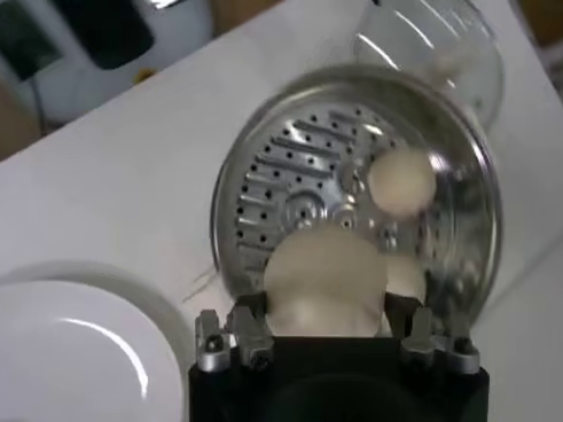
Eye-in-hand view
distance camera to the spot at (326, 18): 57.7cm.
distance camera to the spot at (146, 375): 49.0cm.
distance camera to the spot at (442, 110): 37.7cm.
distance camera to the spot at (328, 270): 23.1cm.
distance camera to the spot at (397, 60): 60.0cm.
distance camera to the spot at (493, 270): 36.7cm.
